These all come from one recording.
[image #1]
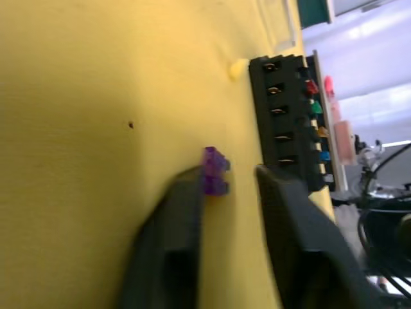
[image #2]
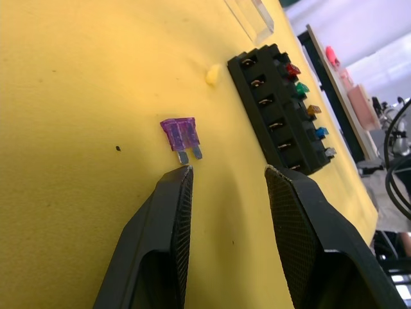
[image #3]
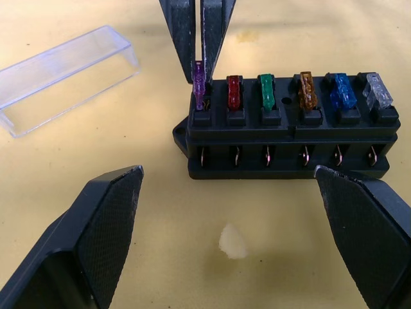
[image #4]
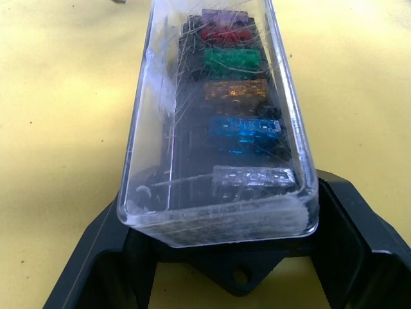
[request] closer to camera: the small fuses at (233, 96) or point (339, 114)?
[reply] The small fuses at (233, 96) is closest.
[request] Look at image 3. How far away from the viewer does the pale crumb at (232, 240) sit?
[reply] 0.108 m, roughly.
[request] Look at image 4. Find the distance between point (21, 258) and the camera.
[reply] It's about 0.080 m away.
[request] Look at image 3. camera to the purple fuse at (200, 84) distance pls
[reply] About 0.110 m from the camera.
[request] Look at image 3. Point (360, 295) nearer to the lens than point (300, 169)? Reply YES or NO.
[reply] YES.
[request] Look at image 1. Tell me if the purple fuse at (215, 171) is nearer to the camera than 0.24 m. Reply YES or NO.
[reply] YES.
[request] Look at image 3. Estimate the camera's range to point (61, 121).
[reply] Depth: 0.155 m.
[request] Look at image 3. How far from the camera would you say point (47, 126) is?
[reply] I'd estimate 0.153 m.
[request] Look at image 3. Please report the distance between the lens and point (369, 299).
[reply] Point (369, 299) sits about 0.069 m away.
